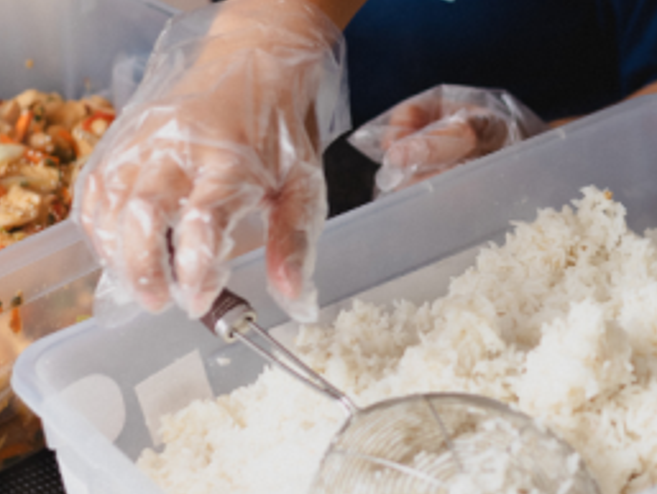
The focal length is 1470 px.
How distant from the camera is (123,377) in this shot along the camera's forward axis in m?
1.10

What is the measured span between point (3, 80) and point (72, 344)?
2.21 feet

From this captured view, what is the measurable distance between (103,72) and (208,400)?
646 millimetres

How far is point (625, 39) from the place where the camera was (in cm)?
166

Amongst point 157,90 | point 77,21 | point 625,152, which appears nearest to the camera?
point 157,90

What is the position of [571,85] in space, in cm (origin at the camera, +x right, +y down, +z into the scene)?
(29, -19, 174)

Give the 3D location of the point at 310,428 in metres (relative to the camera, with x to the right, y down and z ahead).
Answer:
(-0.01, 0.13, 1.03)

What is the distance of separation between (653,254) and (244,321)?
345 millimetres

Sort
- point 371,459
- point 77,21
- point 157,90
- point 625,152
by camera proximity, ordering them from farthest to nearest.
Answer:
point 77,21
point 625,152
point 157,90
point 371,459

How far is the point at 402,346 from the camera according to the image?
1.13m

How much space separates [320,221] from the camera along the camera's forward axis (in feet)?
3.54

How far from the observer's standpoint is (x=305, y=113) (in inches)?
44.0

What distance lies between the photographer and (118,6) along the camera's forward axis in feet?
5.20

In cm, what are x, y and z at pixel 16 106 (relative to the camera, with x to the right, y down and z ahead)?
(-32, -15, 158)

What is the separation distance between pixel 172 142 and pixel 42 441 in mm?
364

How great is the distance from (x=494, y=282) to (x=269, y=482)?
27 cm

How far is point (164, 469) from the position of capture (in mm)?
1041

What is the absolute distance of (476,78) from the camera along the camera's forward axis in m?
1.72

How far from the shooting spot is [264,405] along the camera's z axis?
42.1 inches

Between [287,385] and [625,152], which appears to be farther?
[625,152]

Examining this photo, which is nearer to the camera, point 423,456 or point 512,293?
point 423,456

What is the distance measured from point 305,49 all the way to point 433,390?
0.92ft
